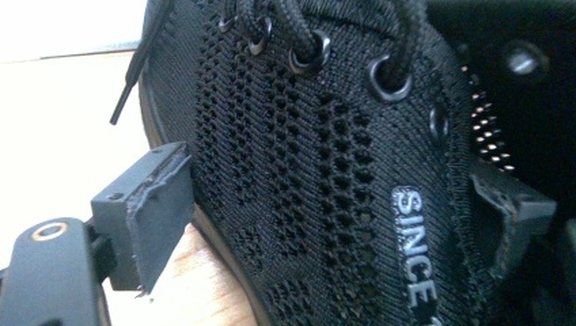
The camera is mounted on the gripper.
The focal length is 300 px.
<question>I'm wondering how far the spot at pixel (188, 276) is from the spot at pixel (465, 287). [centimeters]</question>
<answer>9.6 centimeters</answer>
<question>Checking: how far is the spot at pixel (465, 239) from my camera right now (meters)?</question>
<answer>0.060 meters</answer>
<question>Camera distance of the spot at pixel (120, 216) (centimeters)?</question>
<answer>6.2 centimeters</answer>
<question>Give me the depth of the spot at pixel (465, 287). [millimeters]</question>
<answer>60 millimeters</answer>
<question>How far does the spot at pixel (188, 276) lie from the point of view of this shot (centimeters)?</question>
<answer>11.6 centimeters</answer>
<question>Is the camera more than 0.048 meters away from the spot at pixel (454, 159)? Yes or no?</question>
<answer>Yes</answer>
